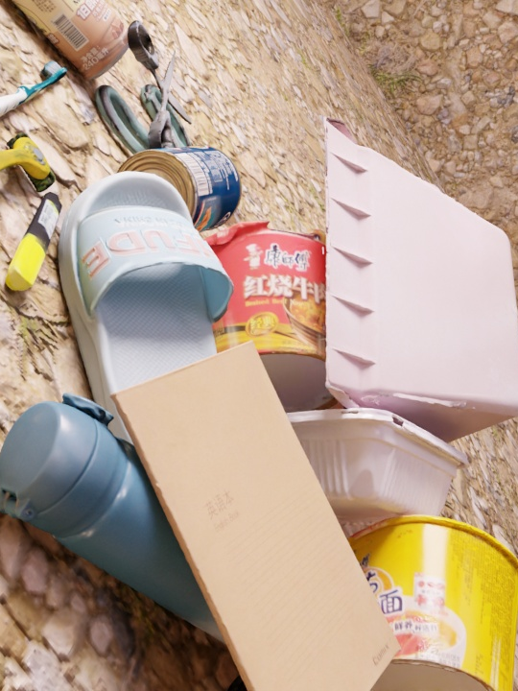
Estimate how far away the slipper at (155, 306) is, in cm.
56.5
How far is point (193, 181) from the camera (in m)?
0.692
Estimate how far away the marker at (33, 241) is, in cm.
57.8
